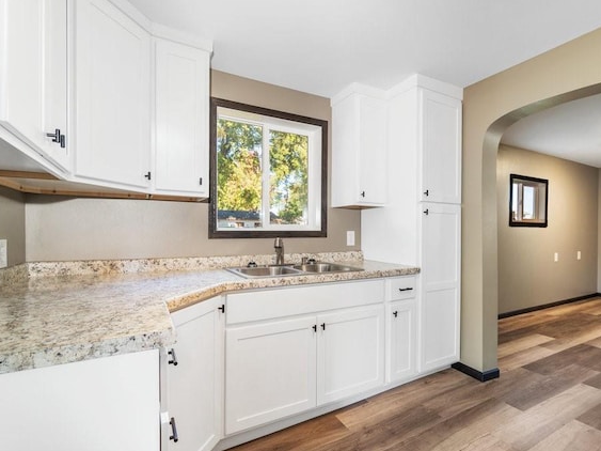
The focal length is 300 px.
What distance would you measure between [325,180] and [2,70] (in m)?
2.12

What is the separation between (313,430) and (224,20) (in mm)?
2424

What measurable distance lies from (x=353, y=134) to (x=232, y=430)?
2.15 metres

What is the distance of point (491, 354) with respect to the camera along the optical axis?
2.38 m

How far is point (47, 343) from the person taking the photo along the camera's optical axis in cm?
66

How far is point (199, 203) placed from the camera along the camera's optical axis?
210 cm

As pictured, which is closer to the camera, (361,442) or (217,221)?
(361,442)

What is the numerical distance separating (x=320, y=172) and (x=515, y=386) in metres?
2.25

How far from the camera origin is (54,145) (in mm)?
1043

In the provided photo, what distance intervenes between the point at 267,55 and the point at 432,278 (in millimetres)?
2012

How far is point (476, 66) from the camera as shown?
2159 millimetres

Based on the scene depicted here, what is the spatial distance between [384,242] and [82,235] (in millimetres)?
2144

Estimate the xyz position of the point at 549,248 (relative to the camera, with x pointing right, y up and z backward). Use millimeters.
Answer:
(3729, -342, -4483)

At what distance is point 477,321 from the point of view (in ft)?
7.71

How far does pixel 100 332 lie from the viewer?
73 centimetres

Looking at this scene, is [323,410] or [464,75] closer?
[323,410]

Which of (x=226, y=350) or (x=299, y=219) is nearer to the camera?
(x=226, y=350)

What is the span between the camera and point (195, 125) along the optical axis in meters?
1.80

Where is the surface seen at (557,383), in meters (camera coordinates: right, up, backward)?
(2.02, -1.24, -2.35)

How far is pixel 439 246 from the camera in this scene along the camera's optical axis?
2.34 metres

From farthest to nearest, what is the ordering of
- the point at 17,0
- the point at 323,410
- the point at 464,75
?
the point at 464,75 → the point at 323,410 → the point at 17,0

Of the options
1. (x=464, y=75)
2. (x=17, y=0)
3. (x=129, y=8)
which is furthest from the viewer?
(x=464, y=75)

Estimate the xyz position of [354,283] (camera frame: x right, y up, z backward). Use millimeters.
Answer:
(356, -381, -1953)
